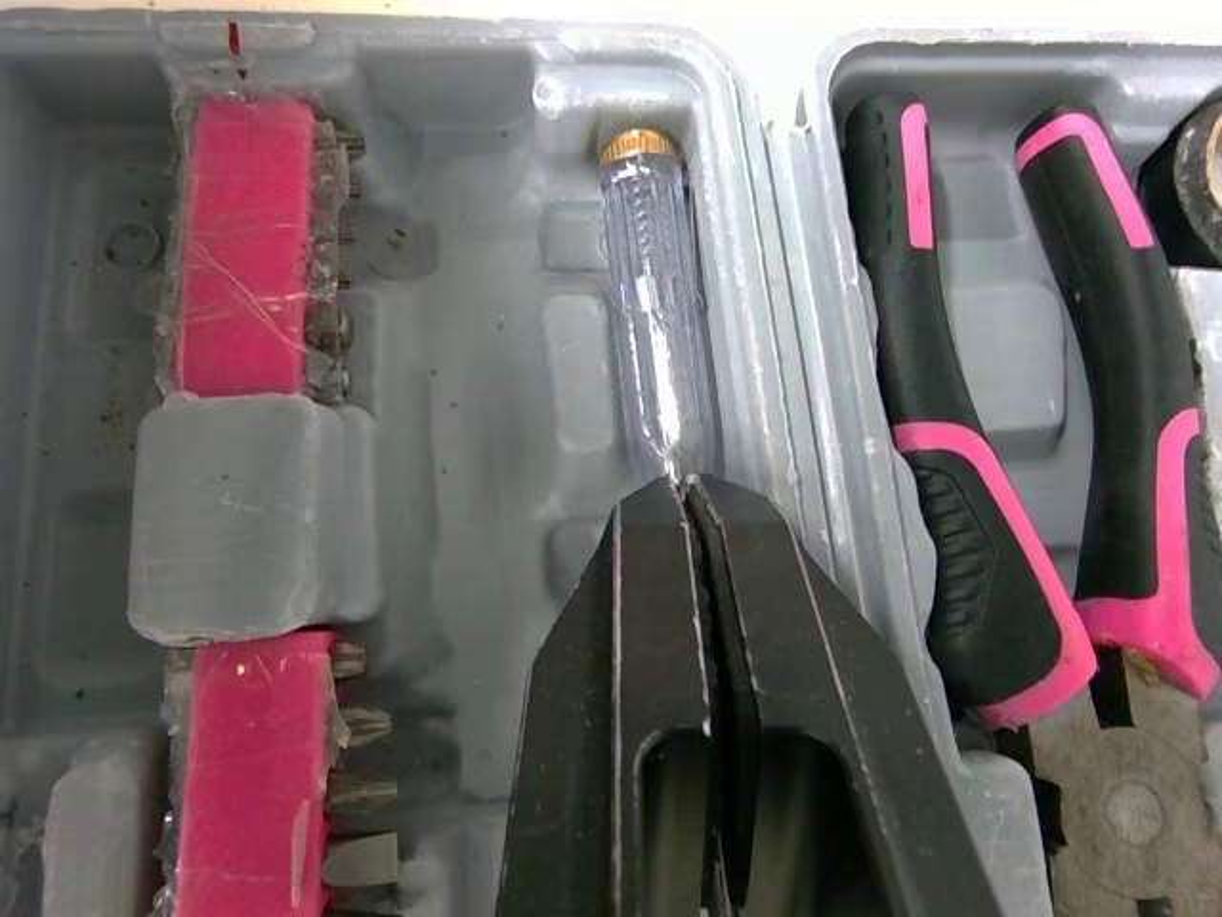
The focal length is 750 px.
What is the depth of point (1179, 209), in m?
0.12
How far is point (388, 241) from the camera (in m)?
0.11
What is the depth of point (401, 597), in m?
0.10
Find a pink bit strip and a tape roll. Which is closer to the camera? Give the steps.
Pink bit strip: pixel (1075, 667), depth ≈ 10.0 cm
Tape roll: pixel (1180, 176), depth ≈ 12.5 cm
Comparison: 10.0 < 12.5
Answer: pink bit strip
